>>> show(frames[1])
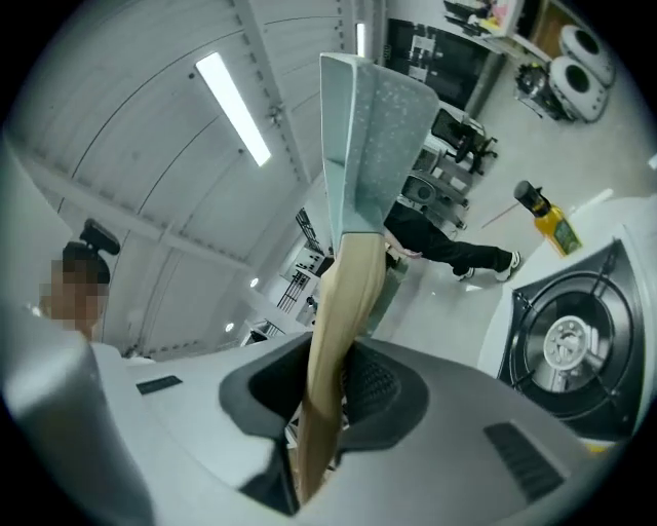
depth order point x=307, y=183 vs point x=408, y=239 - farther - Point x=307, y=183.
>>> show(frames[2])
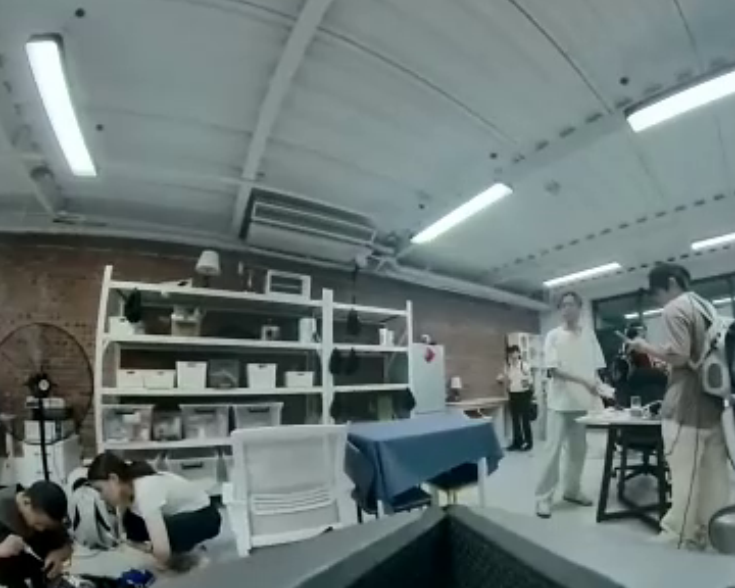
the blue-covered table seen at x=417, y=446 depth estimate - 4 feet.
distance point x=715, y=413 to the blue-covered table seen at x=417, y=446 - 5 feet.
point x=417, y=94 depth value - 6 feet.
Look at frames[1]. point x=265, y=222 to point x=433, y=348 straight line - 11 feet.
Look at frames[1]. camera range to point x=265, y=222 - 9 feet.
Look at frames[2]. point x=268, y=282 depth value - 10 feet.
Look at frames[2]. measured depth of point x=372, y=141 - 8 feet.
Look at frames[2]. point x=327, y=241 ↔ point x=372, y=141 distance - 4 feet.
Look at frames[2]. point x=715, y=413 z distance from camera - 3 feet.
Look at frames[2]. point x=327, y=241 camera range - 11 feet.
